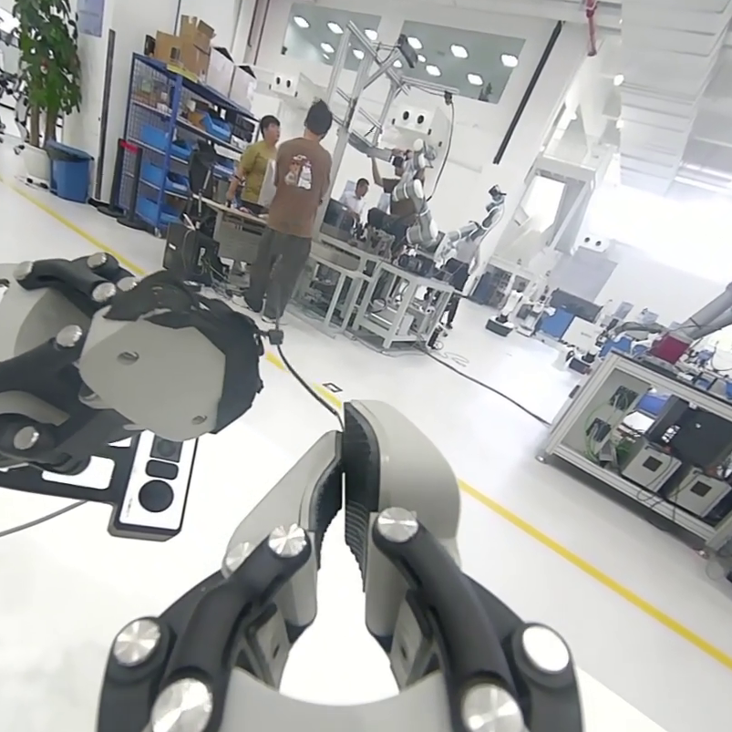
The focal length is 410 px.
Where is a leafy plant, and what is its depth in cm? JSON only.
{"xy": [47, 36], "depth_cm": 398.5}
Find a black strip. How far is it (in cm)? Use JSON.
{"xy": [558, 28], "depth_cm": 492.0}
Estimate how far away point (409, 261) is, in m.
4.153
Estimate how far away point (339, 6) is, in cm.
580.0
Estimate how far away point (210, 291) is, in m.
3.783
